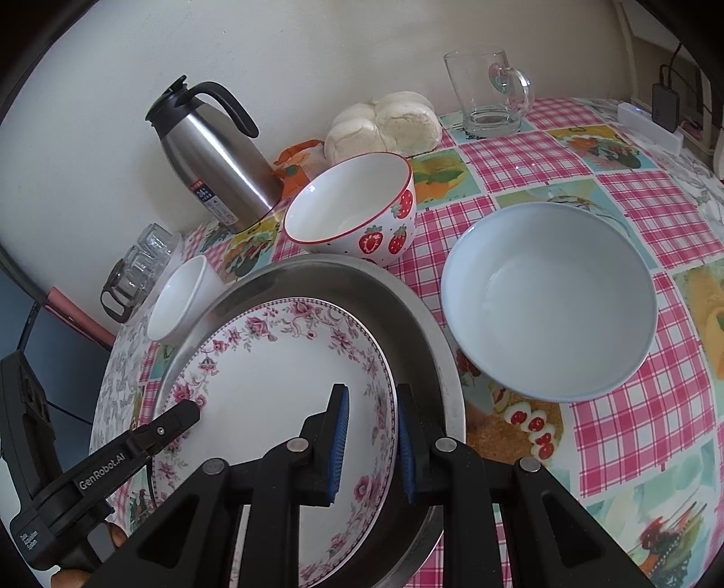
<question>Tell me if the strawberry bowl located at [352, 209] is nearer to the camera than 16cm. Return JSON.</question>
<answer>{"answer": false}</answer>
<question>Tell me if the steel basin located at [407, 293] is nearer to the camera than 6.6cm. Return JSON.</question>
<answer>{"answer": false}</answer>
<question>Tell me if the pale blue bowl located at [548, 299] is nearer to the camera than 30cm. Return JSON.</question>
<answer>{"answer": true}</answer>
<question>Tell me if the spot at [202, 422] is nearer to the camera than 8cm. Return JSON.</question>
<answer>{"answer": false}</answer>
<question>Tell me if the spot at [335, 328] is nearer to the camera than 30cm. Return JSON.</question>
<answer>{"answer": true}</answer>
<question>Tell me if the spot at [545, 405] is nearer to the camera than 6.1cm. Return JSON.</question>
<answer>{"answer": false}</answer>
